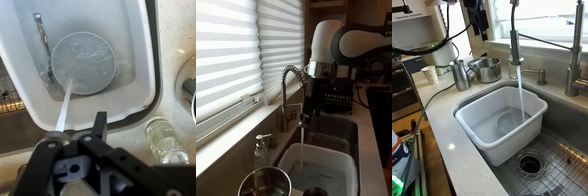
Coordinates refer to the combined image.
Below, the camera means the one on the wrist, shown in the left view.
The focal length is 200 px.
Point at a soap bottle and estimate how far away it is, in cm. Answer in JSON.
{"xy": [164, 141], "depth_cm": 40.5}
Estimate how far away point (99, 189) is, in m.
0.102
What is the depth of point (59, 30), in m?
0.562
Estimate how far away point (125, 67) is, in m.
0.606
